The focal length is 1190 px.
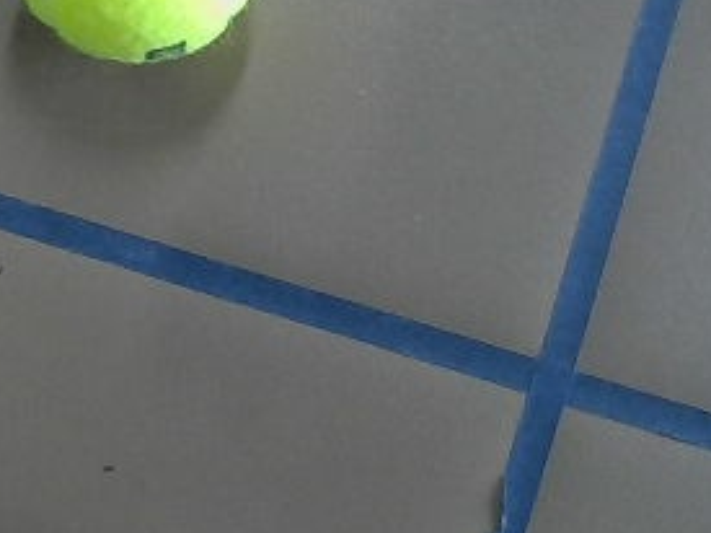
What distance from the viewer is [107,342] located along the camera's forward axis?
1.093ft

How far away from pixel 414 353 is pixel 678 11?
12.3 cm

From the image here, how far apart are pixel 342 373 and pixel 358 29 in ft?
0.325

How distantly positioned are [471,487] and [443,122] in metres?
0.102

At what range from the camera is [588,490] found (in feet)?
1.085

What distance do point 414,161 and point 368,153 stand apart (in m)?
0.013

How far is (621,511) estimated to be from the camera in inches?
12.99

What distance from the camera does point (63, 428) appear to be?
12.97 inches

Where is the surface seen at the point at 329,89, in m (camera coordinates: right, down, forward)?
(-0.008, -0.051, 0.344)

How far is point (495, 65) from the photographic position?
1.133ft

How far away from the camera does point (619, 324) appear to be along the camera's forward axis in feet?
1.104

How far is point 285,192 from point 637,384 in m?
0.110

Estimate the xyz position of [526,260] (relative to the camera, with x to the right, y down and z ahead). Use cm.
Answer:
(4.7, -0.2, 33.9)

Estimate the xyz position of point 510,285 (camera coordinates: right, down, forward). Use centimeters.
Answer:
(4.3, 0.5, 33.8)

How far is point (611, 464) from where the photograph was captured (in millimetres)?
332

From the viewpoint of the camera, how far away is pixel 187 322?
33.4cm

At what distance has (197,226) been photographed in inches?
13.31
